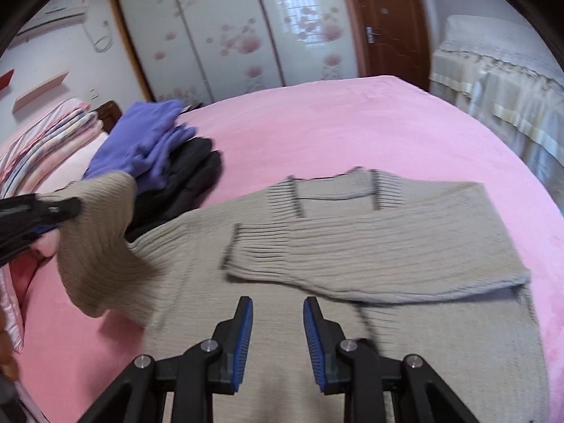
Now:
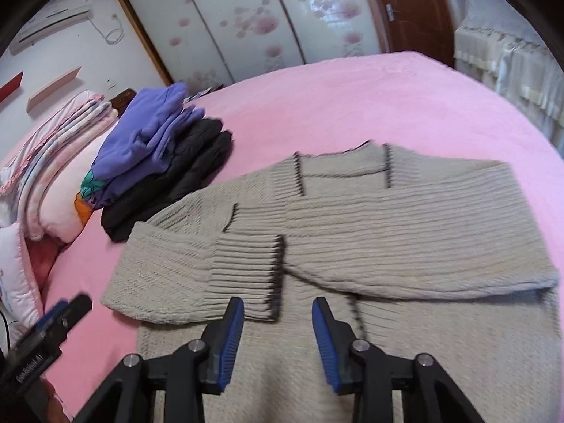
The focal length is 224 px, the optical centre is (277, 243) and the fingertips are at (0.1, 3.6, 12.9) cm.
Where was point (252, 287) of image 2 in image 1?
[261, 300]
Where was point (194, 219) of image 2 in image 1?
[193, 237]
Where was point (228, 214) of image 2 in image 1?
[230, 233]
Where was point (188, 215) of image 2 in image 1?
[186, 233]
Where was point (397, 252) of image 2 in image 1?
[391, 265]
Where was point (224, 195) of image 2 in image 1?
[224, 214]
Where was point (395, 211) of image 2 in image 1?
[386, 230]
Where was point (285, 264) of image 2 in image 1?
[295, 279]
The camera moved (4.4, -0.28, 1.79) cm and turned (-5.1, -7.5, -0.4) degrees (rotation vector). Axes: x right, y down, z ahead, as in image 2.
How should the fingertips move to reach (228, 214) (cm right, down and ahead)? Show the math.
In image 1: (230, 233)
Lens distortion: small
Without the rotation = (230, 233) rotated by (5.1, 7.5, 0.4) degrees = (260, 213)
Disparity in x = 260 - 228 = 32 px
Pixels from centre = 260 - 277 = -17 px
Depth = (focal length · move right - pixels from centre · move ahead) / disparity = (224 · 4.4 - (-17) · 1.79) / 32 = (985.6 - (-30.43)) / 32 = 1016.03 / 32 = 31.8 cm
Right of the camera ≈ -7.1 cm
Down from the camera ≈ -4.3 cm
Offset = (right, down, depth) - fingertips = (-7.1, -4.3, 31.8) - (0.1, 3.6, 12.9) = (-7.2, -7.9, 18.9) cm
Between the fingers? no
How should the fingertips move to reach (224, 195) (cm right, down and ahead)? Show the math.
In image 1: (224, 214)
Lens distortion: small
Without the rotation = (224, 214) rotated by (5.1, 7.5, 0.4) degrees = (254, 194)
Disparity in x = 254 - 224 = 30 px
Pixels from centre = 254 - 277 = -23 px
Depth = (focal length · move right - pixels from centre · move ahead) / disparity = (224 · 4.4 - (-23) · 1.79) / 30 = (985.6 - (-41.17)) / 30 = 1026.77 / 30 = 34.2 cm
Right of the camera ≈ -8.4 cm
Down from the camera ≈ -7.7 cm
Offset = (right, down, depth) - fingertips = (-8.4, -7.7, 34.2) - (0.1, 3.6, 12.9) = (-8.5, -11.3, 21.3) cm
Between the fingers? no
